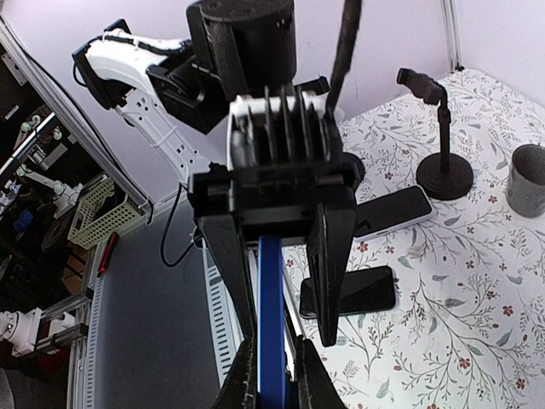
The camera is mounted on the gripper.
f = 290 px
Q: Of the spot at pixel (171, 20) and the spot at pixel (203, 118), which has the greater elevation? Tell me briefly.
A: The spot at pixel (171, 20) is higher.
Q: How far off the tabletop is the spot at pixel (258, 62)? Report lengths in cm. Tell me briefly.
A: It's 36.2 cm up.
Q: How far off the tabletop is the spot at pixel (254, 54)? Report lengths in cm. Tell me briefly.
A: Its height is 36.8 cm.
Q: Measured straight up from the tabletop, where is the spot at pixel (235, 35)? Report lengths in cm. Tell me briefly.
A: Its height is 38.4 cm.
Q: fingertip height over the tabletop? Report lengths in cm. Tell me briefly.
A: The drop is 31.6 cm.
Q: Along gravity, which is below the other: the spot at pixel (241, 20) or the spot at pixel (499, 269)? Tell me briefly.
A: It's the spot at pixel (499, 269).
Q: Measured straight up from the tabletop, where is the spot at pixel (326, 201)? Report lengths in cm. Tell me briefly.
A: Its height is 29.9 cm.
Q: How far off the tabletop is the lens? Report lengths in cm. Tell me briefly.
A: It's 41.2 cm up.
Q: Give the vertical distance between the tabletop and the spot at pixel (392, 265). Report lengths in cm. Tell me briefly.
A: Its height is 0.0 cm.
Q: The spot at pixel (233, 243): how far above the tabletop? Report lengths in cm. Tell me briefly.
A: Its height is 30.9 cm.
